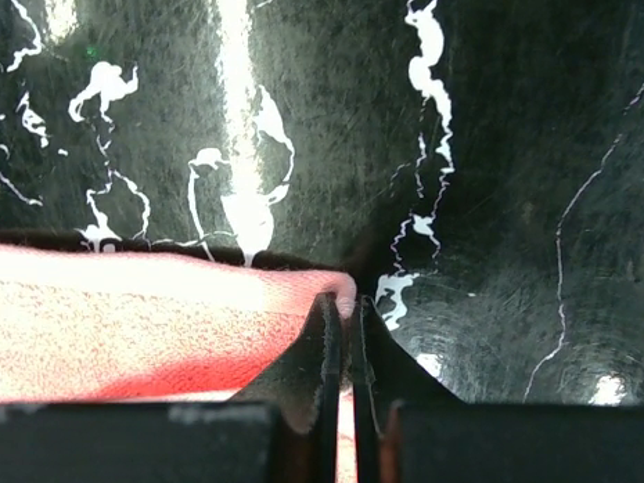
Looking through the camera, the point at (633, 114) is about 4.3 inches away.
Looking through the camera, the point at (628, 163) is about 4.6 inches away.
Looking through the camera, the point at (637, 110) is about 4.3 inches away.
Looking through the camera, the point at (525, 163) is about 4.8 inches away.
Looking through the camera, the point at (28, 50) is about 5.3 inches away.
